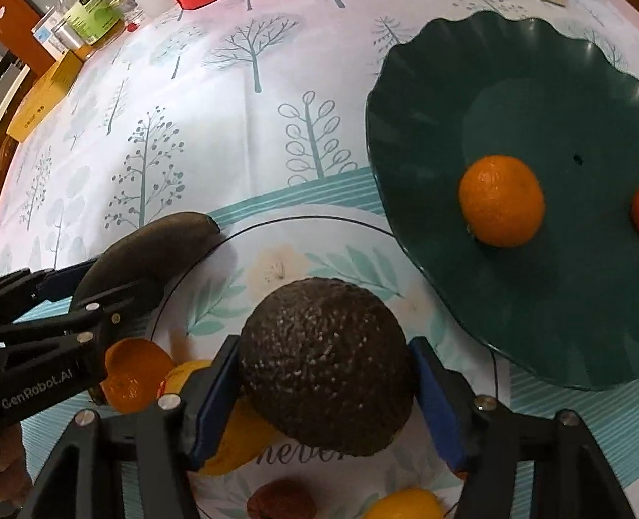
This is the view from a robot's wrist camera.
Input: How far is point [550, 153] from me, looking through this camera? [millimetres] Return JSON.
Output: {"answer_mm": 128}
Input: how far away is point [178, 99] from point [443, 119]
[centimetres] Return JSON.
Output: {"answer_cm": 20.7}
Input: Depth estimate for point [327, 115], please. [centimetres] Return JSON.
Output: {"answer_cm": 17.3}
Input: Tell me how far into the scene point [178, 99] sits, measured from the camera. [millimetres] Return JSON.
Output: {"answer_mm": 215}
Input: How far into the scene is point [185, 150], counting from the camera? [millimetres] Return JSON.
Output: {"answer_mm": 193}
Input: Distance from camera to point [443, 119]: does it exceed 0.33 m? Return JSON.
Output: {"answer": false}
